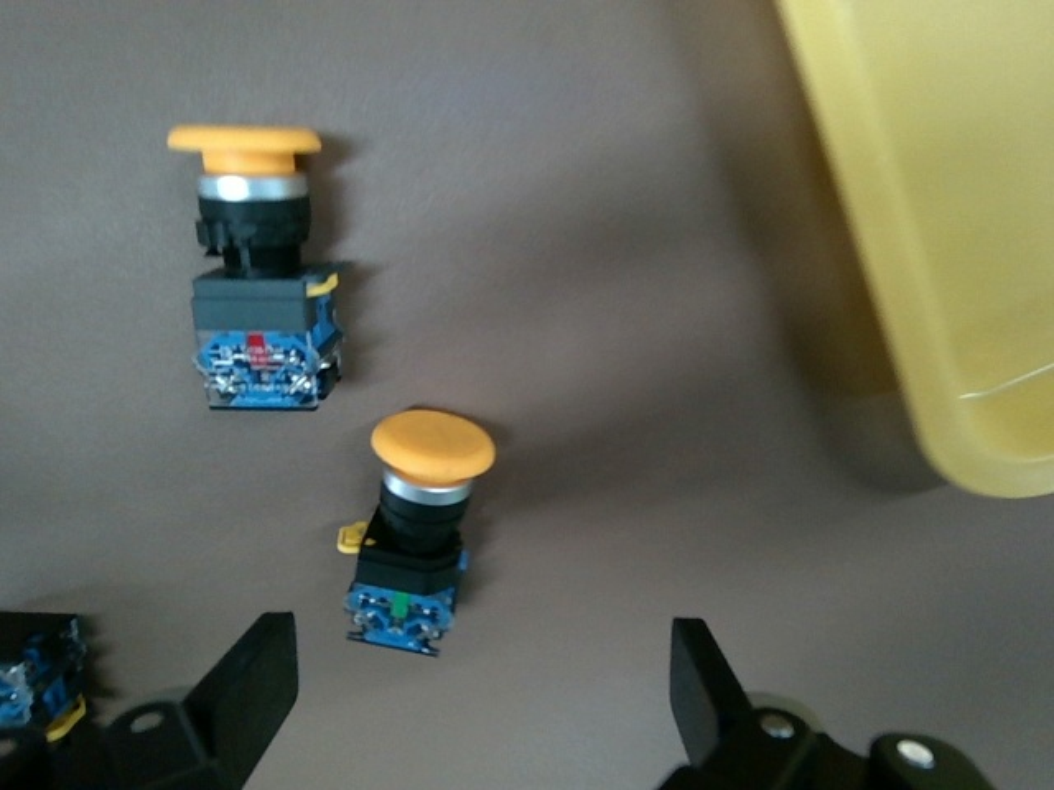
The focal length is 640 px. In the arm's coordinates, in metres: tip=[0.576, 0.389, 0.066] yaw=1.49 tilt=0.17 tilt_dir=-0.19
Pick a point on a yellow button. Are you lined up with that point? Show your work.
Yellow button: pixel (433, 448)
Where the gripper would land: (502, 506)
Gap right in the picture ≈ -0.019 m
Gap up in the picture ≈ 0.034 m
Picture right, in the arm's axes = (cos(yaw), sin(yaw)) = (cos(1.49), sin(1.49)) = (0.081, 0.997)
Picture up, in the arm's axes = (-sin(yaw), cos(yaw)) = (-0.997, 0.081)
Move = gap right × picture right + gap up × picture up = -0.019 × (0.081, 0.997) + 0.034 × (-0.997, 0.081) = (-0.035, -0.016) m
Target = tip + move = (0.576, 0.389) + (-0.035, -0.016) = (0.541, 0.373) m
Distance to move = √((-0.035)² + (-0.016)²) = 0.038 m
Lined up (within 0.02 m)? 0.038 ≥ 0.02, so no
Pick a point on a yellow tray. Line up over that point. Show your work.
Yellow tray: pixel (931, 91)
Where the gripper would land: (502, 506)
Gap right in the picture ≈ 0.131 m
Gap up in the picture ≈ 0.137 m
Picture right, in the arm's axes = (cos(yaw), sin(yaw)) = (cos(1.49), sin(1.49)) = (0.081, 0.997)
Picture up, in the arm's axes = (-sin(yaw), cos(yaw)) = (-0.997, 0.081)
Move = gap right × picture right + gap up × picture up = 0.131 × (0.081, 0.997) + 0.137 × (-0.997, 0.081) = (-0.126, 0.142) m
Target = tip + move = (0.576, 0.389) + (-0.126, 0.142) = (0.450, 0.531) m
Distance to move = √((-0.126)² + 0.142²) = 0.190 m
Lined up already (within 0.02 m)? 0.190 ≥ 0.02, so no
